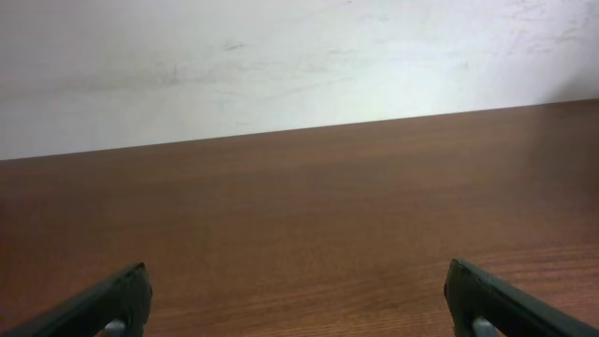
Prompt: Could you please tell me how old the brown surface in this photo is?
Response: I'm sorry, but the photo can't show how old the brown surface is.

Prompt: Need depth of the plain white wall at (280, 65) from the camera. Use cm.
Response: 56.7 centimetres

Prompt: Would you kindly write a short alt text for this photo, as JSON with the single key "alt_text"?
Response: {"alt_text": "A bare brown surface against a pale wall, with two dark gripper fingers at the lower corners."}

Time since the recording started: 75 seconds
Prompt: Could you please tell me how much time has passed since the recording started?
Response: 75 seconds

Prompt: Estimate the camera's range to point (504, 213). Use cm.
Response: 36.6 centimetres

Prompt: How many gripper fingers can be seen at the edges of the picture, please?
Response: Two gripper fingers can be seen.

